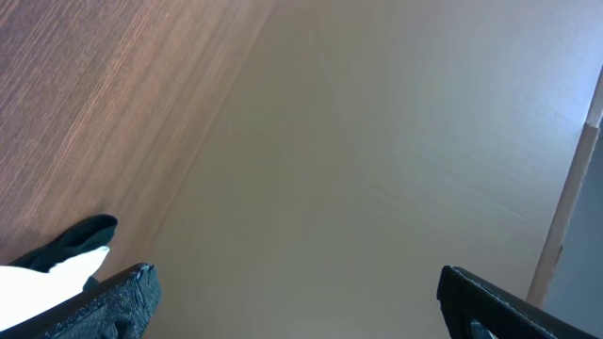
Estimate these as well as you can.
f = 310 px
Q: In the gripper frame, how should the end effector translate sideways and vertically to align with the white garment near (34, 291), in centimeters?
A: 20.2 cm to the left, 11.0 cm down
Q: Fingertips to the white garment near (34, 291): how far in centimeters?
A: about 25.0 cm
